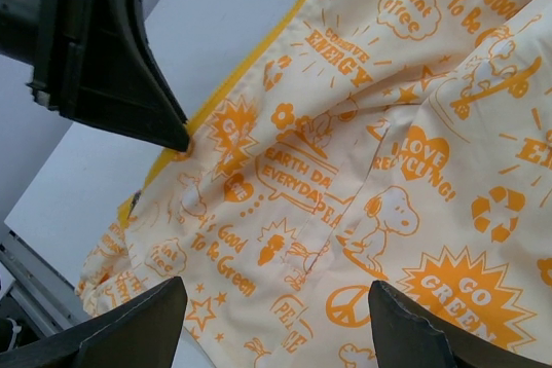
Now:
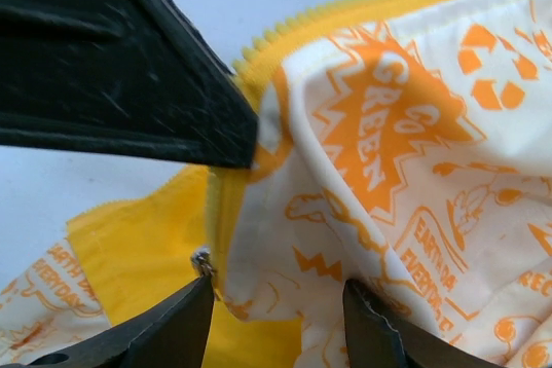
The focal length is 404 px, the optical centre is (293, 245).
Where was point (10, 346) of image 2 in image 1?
[93, 288]
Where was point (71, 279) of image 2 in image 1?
[117, 238]
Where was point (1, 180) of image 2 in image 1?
[95, 202]
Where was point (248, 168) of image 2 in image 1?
moved
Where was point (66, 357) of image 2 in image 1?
on the gripper
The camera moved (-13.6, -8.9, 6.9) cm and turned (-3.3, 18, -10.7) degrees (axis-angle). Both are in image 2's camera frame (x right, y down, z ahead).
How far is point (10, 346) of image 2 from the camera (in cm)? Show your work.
Match in image 1: (93, 288)
Lens distortion: small
With the camera's turn undone = (93, 288) rotated by (3.3, -18, 10.7) degrees = (-104, 211)
Parallax in y = 211 - 346 = -135 px
Pixels from centre = 211 - 245 = -34 px
Depth = (focal length * move down - pixels from centre * move ahead) / parallax = (404 * (-8.9) - (-34) * 6.9) / (-135) = (-3595.6 - (-234.6)) / (-135) = -3361 / (-135) = 24.9 cm
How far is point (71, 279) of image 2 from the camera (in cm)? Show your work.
Match in image 1: (117, 238)
Lens distortion: small
With the camera's turn undone = (117, 238) rotated by (3.3, -18, 10.7) degrees = (-57, 157)
Parallax in x = -57 - 71 = -128 px
Pixels from centre = -57 - 293 = -350 px
Depth = (focal length * move right - pixels from centre * move ahead) / parallax = (404 * (-13.6) - (-350) * 6.9) / (-128) = (-5494.4 - (-2415)) / (-128) = -3079.4 / (-128) = 24.1 cm
